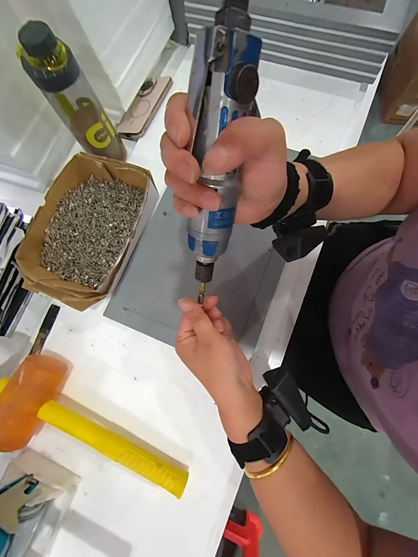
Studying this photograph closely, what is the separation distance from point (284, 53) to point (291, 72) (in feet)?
0.13

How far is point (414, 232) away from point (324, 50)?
19.39 inches

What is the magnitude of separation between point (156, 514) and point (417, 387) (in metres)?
0.39

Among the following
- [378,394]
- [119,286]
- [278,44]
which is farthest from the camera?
[278,44]

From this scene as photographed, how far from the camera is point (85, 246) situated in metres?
0.41

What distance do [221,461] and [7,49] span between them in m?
0.71

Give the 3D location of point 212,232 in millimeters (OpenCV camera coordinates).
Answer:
(3, -38, 187)

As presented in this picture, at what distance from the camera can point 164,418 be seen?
35.9 cm

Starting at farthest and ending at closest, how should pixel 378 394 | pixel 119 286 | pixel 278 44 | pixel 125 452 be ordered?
1. pixel 278 44
2. pixel 119 286
3. pixel 125 452
4. pixel 378 394

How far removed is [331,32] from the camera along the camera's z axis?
44.8 centimetres

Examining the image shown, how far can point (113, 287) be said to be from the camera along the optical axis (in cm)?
36.6

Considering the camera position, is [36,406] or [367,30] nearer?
[36,406]

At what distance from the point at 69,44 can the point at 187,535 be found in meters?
0.79

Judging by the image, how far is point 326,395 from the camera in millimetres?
453

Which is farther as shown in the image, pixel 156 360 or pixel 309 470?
pixel 156 360

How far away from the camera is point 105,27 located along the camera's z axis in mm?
465

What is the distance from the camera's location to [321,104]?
0.48 meters

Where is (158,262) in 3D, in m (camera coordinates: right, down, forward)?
(-0.089, -0.028, 0.401)

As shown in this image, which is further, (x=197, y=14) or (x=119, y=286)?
(x=197, y=14)

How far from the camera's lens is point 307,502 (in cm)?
22.8

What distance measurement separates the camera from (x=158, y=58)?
1.828ft

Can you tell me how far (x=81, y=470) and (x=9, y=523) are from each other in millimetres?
101

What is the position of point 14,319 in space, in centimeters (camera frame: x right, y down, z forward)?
(-36.3, 7.6, 42.3)
